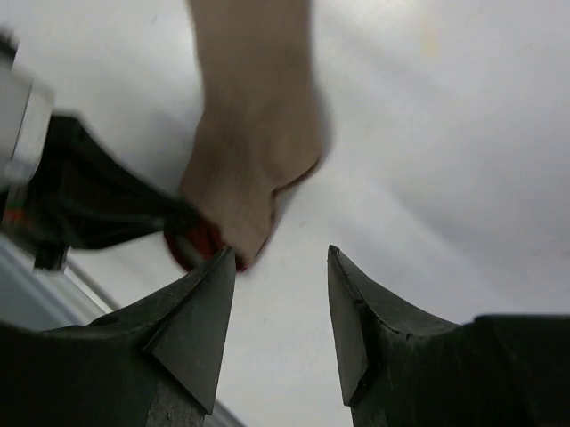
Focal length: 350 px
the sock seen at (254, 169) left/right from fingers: left 2.2 cm
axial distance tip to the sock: 9.8 cm
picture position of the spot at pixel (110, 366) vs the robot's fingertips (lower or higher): lower
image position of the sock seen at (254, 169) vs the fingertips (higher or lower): higher
